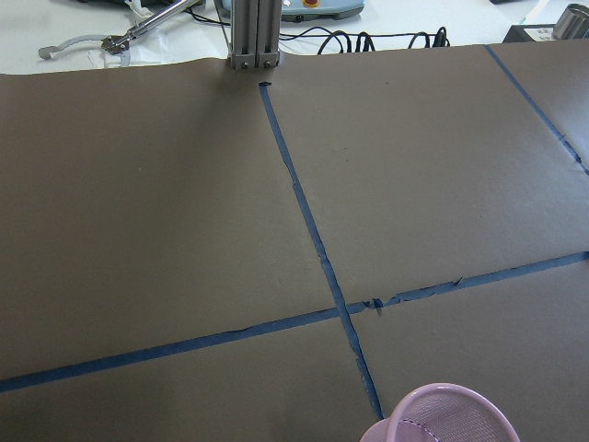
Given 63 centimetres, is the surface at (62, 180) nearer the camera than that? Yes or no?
yes
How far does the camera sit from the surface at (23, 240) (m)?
0.418 metres from the camera.
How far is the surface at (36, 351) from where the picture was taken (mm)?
361 millimetres, roughly.
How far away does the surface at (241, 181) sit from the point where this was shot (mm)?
491 millimetres from the camera.
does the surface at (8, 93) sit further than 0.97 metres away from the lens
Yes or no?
no
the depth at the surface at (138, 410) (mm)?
It's about 344 millimetres away.
